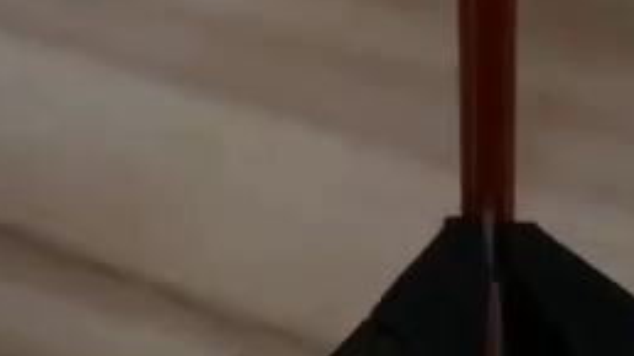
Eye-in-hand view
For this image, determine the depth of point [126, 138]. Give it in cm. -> Approximately 15.8 cm
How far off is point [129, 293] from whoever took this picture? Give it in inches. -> Approximately 7.3 in
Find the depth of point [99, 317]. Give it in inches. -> Approximately 7.7 in
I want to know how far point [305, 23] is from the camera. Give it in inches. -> Approximately 5.1 in
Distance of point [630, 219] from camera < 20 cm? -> Yes
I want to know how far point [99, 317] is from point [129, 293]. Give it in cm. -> Approximately 1.4 cm
